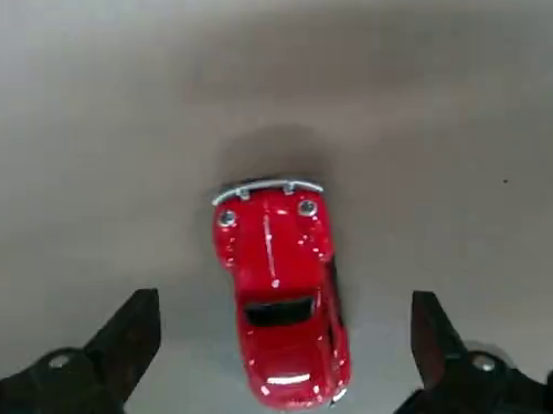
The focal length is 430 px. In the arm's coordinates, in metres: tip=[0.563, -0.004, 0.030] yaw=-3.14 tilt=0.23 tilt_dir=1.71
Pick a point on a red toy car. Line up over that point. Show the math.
Red toy car: at (279, 293)
Going straight down, the gripper lands at: (288, 294)
Error right in the image ~ -0.003 m
Error up in the image ~ 0.001 m
Image right, in the arm's axes = (cos(yaw), sin(yaw)) = (cos(-3.14), sin(-3.14)) = (-1.000, -0.002)
Image up, in the arm's axes = (-sin(yaw), cos(yaw)) = (0.002, -1.000)
Move = error right * image right + error up * image up = -0.003 * (-1.000, -0.002) + 0.001 * (0.002, -1.000) = (0.003, -0.001) m
Target = tip + move = (0.563, -0.004) + (0.003, -0.001) = (0.566, -0.005) m
Length of the move = sqrt(0.003**2 + (-0.001)**2) = 0.003 m
Lined up before the move (within 0.02 m)? 0.003 < 0.02, so yes
